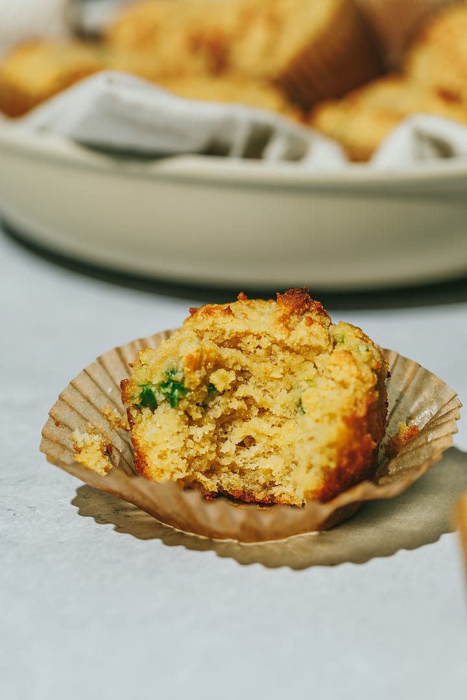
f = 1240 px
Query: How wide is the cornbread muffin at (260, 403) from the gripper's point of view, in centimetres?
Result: 6.6 cm wide.
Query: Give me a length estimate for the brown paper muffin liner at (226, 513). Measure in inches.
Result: 4.0 in.
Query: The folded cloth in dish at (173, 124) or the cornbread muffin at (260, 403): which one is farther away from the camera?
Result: The folded cloth in dish is further away.
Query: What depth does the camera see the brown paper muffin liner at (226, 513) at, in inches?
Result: About 11.5 in.
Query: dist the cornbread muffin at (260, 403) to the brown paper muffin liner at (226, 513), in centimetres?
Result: Somewhere around 3.7 cm.
